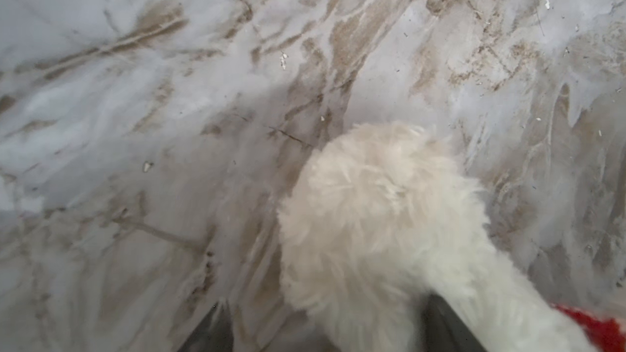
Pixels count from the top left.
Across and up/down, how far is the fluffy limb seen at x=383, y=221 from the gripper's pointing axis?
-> Right by 0.7 inches and up by 1.0 inches.
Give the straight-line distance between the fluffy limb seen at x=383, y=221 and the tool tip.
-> 1.3 inches.
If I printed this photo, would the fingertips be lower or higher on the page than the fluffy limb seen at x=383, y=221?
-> Lower.
